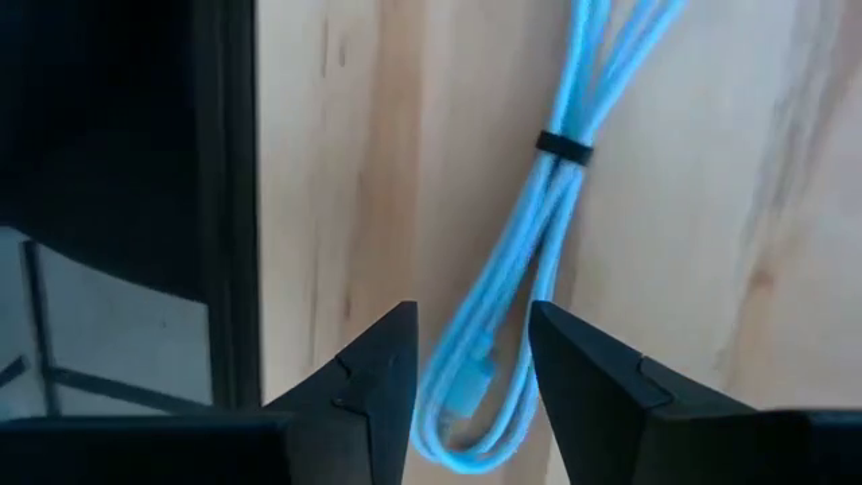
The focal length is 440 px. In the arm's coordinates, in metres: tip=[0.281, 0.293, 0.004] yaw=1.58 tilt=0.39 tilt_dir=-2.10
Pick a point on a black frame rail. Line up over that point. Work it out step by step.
Black frame rail: pixel (230, 202)
Spot straight below the gripper: (484, 314)
Offset right in the image ≈ -0.081 m
Offset up in the image ≈ 0.026 m
Image right, in the arm's axes = (cos(yaw), sin(yaw)) = (cos(1.58), sin(1.58)) = (-0.009, 1.000)
Image up, in the arm's axes = (-sin(yaw), cos(yaw)) = (-1.000, -0.009)
Move = offset right · image right + offset up · image up = -0.081 · (-0.009, 1.000) + 0.026 · (-1.000, -0.009) = (-0.025, -0.081) m
Target = tip + move = (0.281, 0.293) + (-0.025, -0.081) = (0.256, 0.212) m
Distance to move = √((-0.025)² + (-0.081)²) = 0.085 m
Lined up before moving (within 0.02 m)? 0.085 ≥ 0.02, so no
